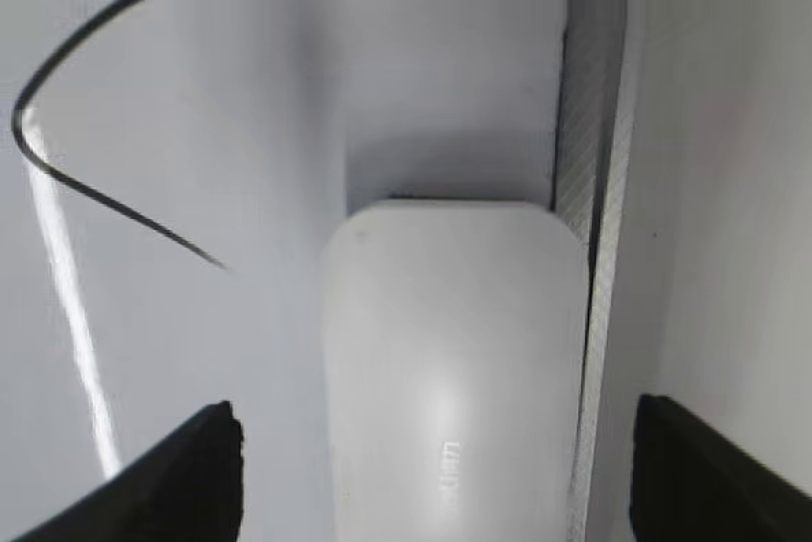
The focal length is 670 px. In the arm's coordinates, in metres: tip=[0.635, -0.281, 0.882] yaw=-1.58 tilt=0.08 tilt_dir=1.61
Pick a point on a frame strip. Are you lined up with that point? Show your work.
Frame strip: at (598, 274)
Where the gripper would land: (444, 329)
Gap right in the image ≈ 0.040 m
Gap up in the image ≈ 0.005 m
Image right, in the arm's axes = (cos(yaw), sin(yaw)) = (cos(-1.58), sin(-1.58)) = (-0.009, -1.000)
Image up, in the arm's axes = (-sin(yaw), cos(yaw)) = (1.000, -0.009)
Move = gap right × image right + gap up × image up = 0.040 × (-0.009, -1.000) + 0.005 × (1.000, -0.009) = (0.005, -0.040) m
Target = tip + move = (0.635, -0.281) + (0.005, -0.040) = (0.640, -0.321) m
Length of the move = √(0.005² + (-0.040)²) = 0.040 m
Lined up (within 0.02 m)? 0.040 ≥ 0.02, so no
